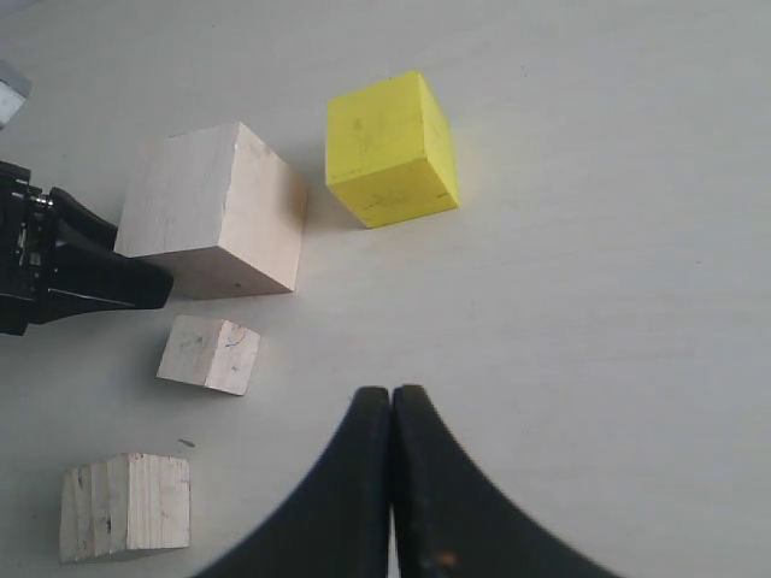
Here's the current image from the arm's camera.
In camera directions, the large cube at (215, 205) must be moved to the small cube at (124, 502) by 1.8 in to the left, 6.3 in down and 0.4 in back.
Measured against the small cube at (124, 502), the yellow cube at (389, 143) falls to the right in the image.
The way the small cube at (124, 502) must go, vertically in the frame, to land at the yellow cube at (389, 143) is up.
